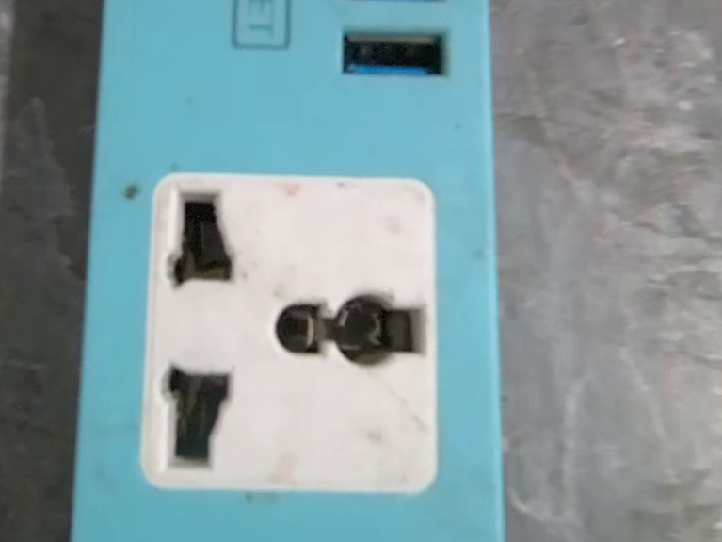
Which is closest to the camera between pixel 620,283 and the blue power strip at 293,110?
Answer: the blue power strip at 293,110
Please tell me the depth of pixel 218,224 as seen from the camera. (Unit: m) Round it.
Answer: 0.07 meters
From this vantage point, how far off is pixel 209,122 (m)? Round it.
Answer: 0.07 meters
the depth at pixel 454,251 (m)? Round it.
Answer: 0.07 meters
Measure the blue power strip at 293,110 to pixel 454,251, straight line. (Unit: m) Round it.
Answer: 0.02 meters
What's the z-distance of pixel 328,448 from the camera (m)? Round it.
Answer: 0.07 meters
From this vantage point, how far off is pixel 328,294 (m)? Round it.
Answer: 0.07 meters
Can you estimate how far pixel 620,283 is from pixel 328,448 (m)? Round it.
Answer: 0.07 meters
